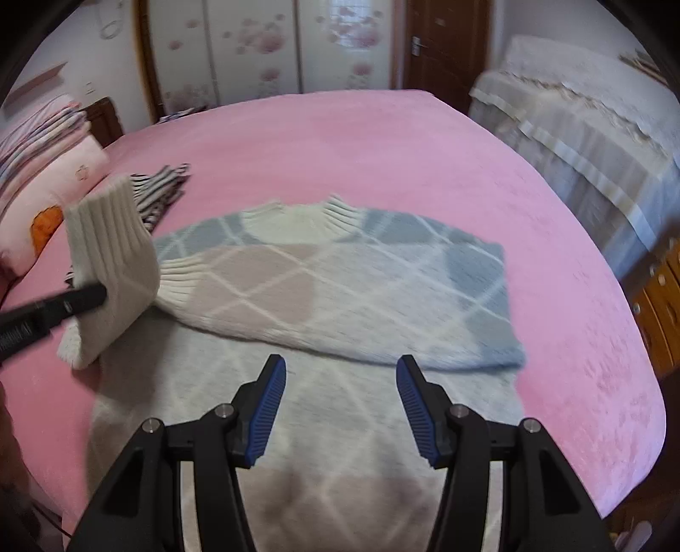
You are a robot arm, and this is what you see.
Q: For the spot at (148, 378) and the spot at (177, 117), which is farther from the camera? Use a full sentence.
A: Looking at the spot at (148, 378) and the spot at (177, 117), the one further back is the spot at (177, 117).
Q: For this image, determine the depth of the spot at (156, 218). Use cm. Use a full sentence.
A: In this image, the depth of the spot at (156, 218) is roughly 37.0 cm.
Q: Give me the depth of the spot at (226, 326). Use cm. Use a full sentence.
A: The distance from the camera to the spot at (226, 326) comes out to 24.1 cm.
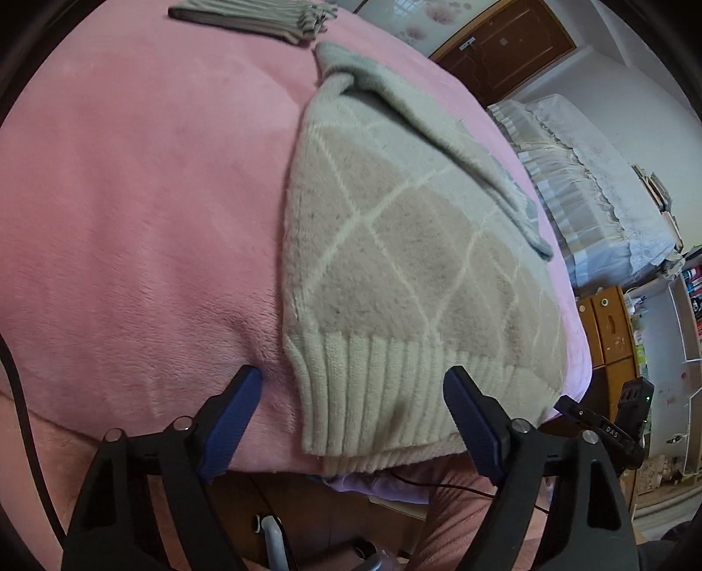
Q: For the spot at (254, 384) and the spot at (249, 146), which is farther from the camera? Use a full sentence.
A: Looking at the spot at (254, 384) and the spot at (249, 146), the one further back is the spot at (249, 146).
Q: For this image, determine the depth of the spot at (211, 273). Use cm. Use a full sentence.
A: In this image, the depth of the spot at (211, 273) is roughly 9.4 cm.
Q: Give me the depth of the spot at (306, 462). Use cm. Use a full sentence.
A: The distance from the camera to the spot at (306, 462) comes out to 11.3 cm.
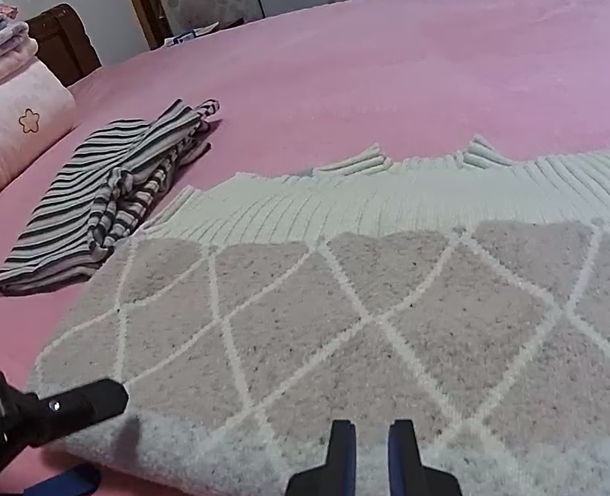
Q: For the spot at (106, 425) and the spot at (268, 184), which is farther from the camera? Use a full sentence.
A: Looking at the spot at (106, 425) and the spot at (268, 184), the one further back is the spot at (268, 184).
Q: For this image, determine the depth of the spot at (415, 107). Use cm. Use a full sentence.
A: In this image, the depth of the spot at (415, 107) is roughly 46.5 cm.
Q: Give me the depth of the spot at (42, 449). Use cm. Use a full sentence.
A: The distance from the camera to the spot at (42, 449) comes out to 24.7 cm.
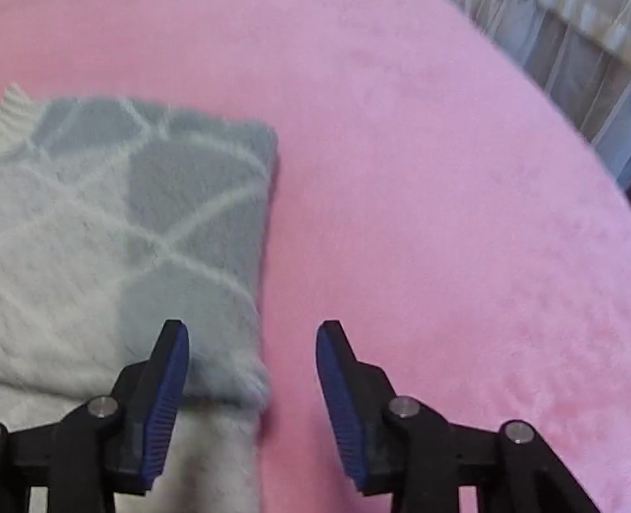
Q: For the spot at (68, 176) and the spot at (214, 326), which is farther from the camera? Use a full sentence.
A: Looking at the spot at (68, 176) and the spot at (214, 326), the one further back is the spot at (68, 176).
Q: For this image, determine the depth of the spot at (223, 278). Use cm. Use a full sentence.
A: In this image, the depth of the spot at (223, 278) is roughly 18.4 cm.
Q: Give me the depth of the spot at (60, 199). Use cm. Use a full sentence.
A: The distance from the camera to the spot at (60, 199) comes out to 19.7 cm.
